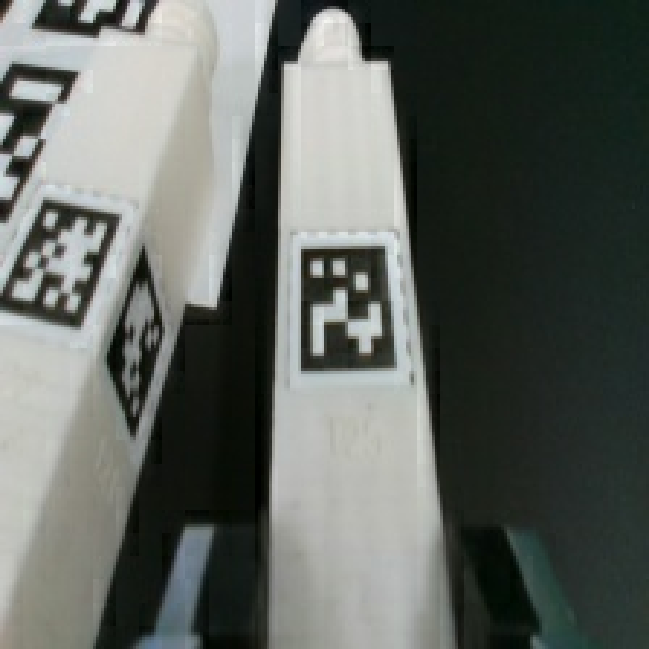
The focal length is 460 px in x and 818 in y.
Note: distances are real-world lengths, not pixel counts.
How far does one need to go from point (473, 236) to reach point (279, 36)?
94mm

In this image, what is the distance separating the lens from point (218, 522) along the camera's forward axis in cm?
11.3

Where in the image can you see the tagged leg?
(349,320)

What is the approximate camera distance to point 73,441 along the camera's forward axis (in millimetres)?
89

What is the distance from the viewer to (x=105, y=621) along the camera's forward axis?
10.4 centimetres

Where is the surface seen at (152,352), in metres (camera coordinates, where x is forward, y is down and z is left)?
(0.119, 0.005, 0.046)

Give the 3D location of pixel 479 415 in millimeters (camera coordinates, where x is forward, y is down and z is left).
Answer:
(126, 15, -41)

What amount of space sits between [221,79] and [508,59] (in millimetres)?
116

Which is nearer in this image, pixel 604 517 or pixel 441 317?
pixel 604 517

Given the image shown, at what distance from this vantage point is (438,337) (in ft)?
0.44

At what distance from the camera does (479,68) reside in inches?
7.30

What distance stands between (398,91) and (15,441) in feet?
0.46

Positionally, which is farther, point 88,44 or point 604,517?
point 88,44

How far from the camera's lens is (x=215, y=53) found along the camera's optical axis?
0.523ft

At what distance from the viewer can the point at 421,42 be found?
192mm

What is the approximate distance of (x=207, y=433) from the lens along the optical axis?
0.401 ft

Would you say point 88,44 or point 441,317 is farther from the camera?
point 88,44
